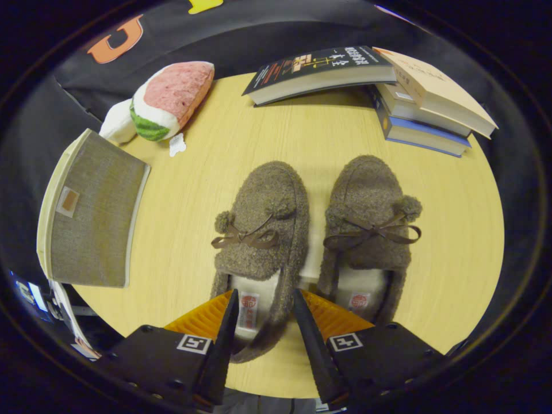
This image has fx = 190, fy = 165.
**Find out if the spot at 199,169 is farther than 56 centimeters from the camera**
no

**Distance of the round tabletop at pixel 220,143 relative to the spot at 168,186?**
Straight-line distance, the spot at 168,186 to the round tabletop at pixel 220,143: 12.5 centimeters.

**Report the depth difference of the round tabletop at pixel 220,143 with respect to the spot at 284,233.**
The depth of the round tabletop at pixel 220,143 minus the depth of the spot at 284,233 comes out to 14.0 centimeters.

